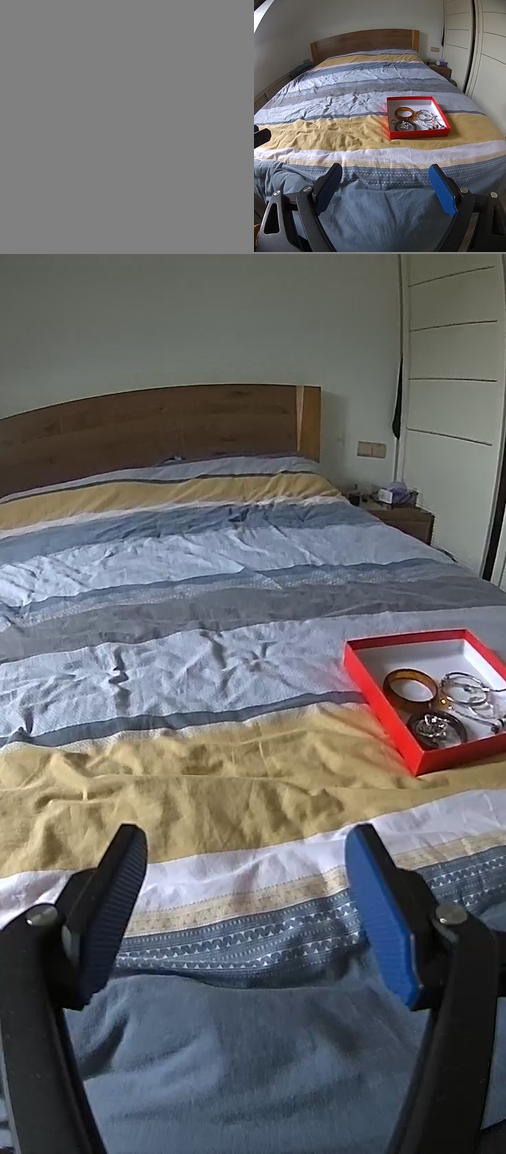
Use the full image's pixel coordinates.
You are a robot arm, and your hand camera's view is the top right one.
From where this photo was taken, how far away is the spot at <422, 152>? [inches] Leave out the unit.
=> 12.2
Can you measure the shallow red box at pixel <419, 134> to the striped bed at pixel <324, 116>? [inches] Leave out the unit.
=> 15.4
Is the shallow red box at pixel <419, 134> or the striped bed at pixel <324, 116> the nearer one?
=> shallow red box
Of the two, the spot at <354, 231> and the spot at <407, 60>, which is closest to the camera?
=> spot at <354, 231>
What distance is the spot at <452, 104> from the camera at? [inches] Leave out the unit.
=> 19.7
